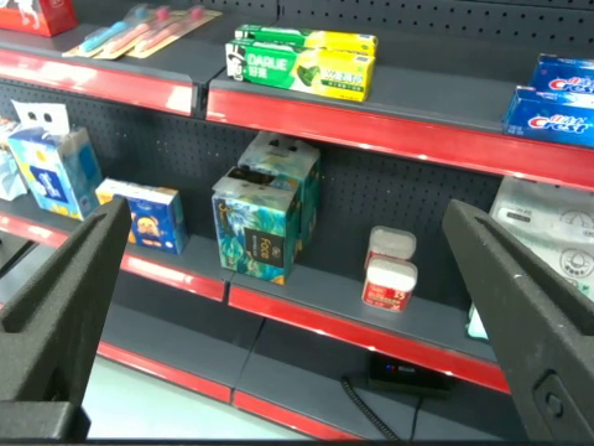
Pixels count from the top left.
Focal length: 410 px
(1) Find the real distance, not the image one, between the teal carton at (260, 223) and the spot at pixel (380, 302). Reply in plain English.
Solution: The Euclidean distance from the teal carton at (260, 223) to the spot at pixel (380, 302) measures 25.8 centimetres.
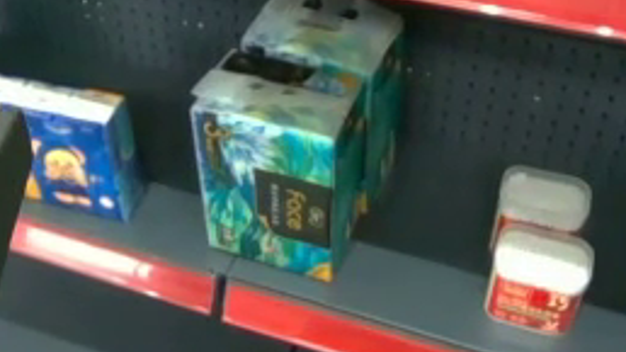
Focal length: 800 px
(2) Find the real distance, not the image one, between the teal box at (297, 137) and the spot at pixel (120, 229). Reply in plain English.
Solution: The Euclidean distance from the teal box at (297, 137) to the spot at pixel (120, 229) measures 24.5 centimetres.
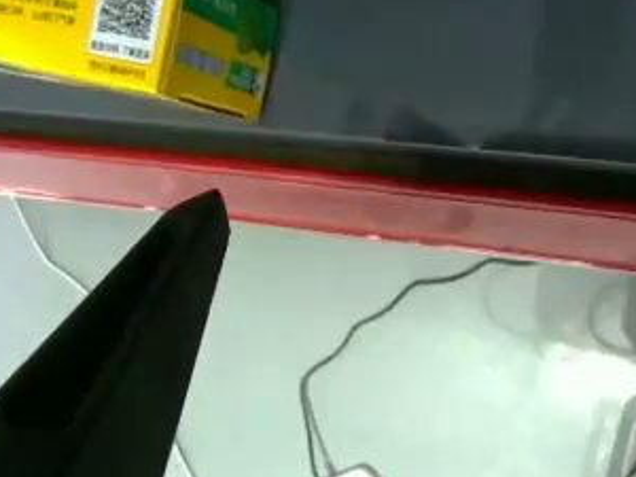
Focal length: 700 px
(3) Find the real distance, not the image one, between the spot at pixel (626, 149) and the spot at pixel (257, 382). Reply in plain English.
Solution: The Euclidean distance from the spot at pixel (626, 149) to the spot at pixel (257, 382) measures 102.9 centimetres.
